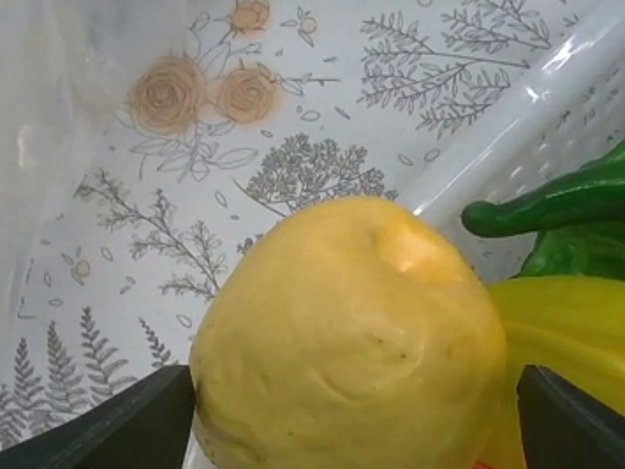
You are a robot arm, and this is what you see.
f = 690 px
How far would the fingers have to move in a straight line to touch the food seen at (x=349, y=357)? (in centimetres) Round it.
2 cm from the fingertips.
